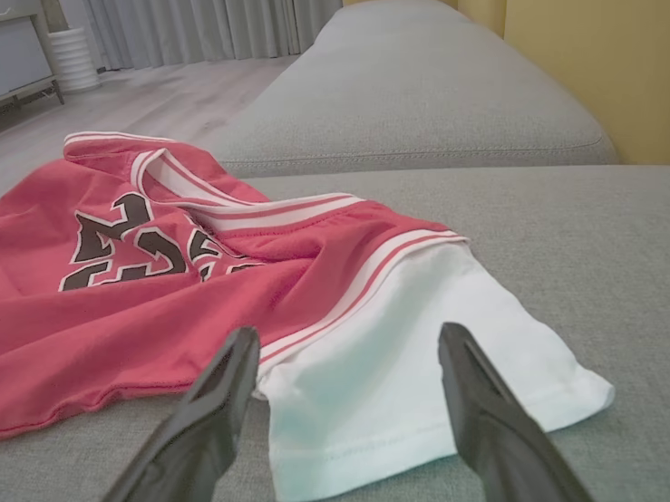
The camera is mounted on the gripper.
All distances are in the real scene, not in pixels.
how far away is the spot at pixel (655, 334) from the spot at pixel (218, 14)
389.6 cm
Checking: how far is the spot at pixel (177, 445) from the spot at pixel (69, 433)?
14.1 cm
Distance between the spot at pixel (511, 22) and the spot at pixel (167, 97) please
203.0 cm
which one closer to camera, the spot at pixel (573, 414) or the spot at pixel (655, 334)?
The spot at pixel (573, 414)
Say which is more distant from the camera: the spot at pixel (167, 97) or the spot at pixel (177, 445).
The spot at pixel (167, 97)
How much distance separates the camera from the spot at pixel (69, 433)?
17.8 cm
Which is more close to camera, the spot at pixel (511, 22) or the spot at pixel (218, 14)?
The spot at pixel (511, 22)
